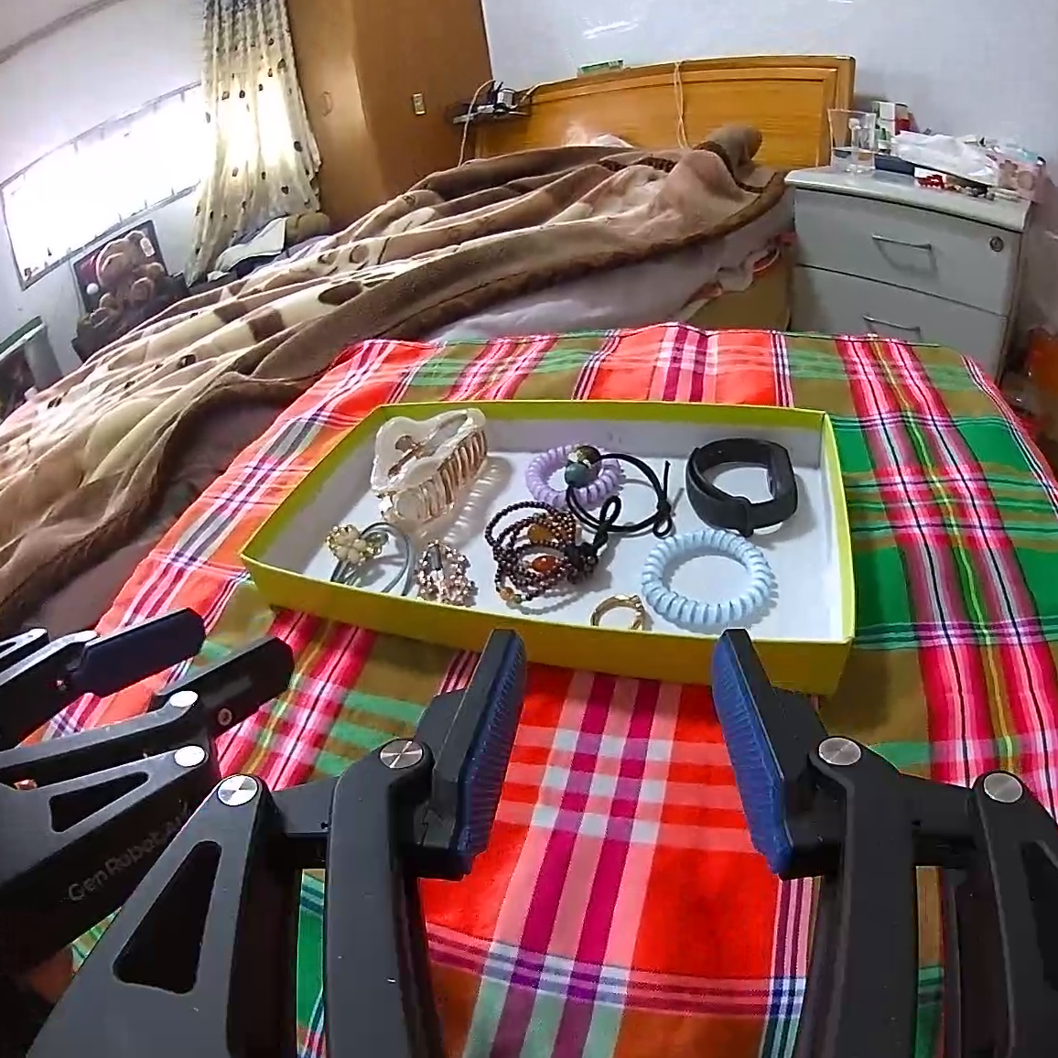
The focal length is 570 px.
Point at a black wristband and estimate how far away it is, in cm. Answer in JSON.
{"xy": [717, 507], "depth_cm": 25.8}
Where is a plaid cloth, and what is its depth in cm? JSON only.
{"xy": [997, 652], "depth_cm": 19.0}
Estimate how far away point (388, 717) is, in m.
0.204
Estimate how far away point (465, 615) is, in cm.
20.3
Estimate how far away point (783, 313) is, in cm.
94.4
